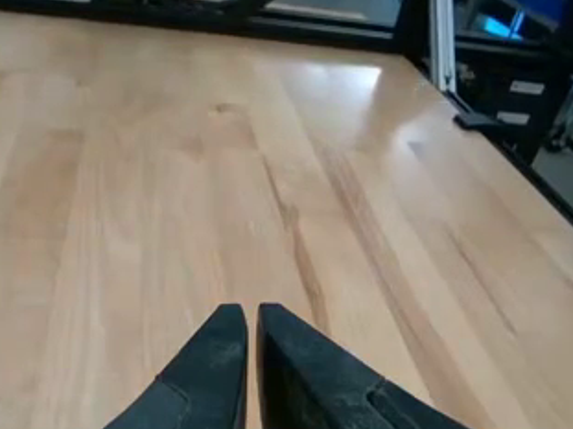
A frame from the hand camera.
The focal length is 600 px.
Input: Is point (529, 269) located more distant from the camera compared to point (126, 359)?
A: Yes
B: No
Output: A
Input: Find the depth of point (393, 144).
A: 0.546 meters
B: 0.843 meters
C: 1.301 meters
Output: A
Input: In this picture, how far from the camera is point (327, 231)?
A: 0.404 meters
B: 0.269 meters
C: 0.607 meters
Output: A
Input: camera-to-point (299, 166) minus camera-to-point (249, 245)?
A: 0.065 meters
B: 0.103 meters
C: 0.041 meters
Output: B
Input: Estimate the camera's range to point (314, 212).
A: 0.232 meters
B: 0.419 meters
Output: B
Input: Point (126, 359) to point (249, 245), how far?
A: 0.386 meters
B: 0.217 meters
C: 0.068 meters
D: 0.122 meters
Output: D
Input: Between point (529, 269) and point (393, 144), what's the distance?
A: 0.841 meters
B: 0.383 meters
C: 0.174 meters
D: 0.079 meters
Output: C
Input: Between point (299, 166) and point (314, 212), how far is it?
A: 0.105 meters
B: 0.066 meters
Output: B
